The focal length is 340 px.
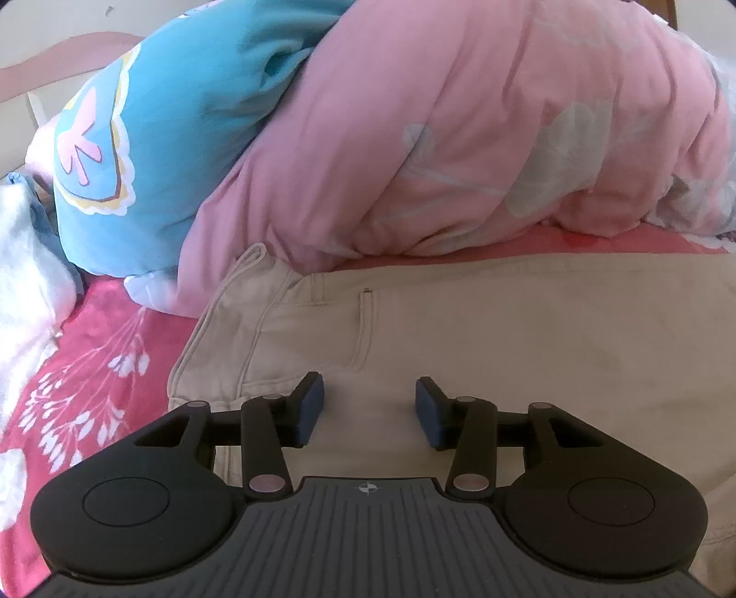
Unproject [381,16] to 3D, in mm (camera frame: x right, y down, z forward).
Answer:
(4, -153, 135)

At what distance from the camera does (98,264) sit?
0.749 ft

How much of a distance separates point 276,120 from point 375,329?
0.441 ft

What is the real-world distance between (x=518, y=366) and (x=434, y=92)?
0.516 ft

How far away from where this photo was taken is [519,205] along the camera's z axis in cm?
22.3

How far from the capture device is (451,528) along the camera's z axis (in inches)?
1.98

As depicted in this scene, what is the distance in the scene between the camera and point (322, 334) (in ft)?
0.691

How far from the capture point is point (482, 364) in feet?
0.594

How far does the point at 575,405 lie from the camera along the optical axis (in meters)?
0.152

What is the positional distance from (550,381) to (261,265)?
7.56 inches

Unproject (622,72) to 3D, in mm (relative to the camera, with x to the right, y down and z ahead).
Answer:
(172, -160, 148)

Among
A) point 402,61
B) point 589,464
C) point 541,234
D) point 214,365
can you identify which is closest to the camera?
point 589,464

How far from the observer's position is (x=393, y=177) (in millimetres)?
203

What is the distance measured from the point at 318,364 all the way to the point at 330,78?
15.5 centimetres

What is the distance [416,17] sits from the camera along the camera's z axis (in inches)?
5.33

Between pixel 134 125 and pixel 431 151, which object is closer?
pixel 134 125

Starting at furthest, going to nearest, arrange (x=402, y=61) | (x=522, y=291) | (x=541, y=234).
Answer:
(x=541, y=234)
(x=522, y=291)
(x=402, y=61)

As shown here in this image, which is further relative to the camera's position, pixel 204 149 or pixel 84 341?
pixel 84 341

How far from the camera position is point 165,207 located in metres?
0.168

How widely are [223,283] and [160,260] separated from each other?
6.7cm

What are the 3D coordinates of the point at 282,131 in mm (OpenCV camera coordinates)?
(-48, -91, 160)

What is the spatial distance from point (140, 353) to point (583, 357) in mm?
307

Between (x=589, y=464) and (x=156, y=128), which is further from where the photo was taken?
(x=156, y=128)
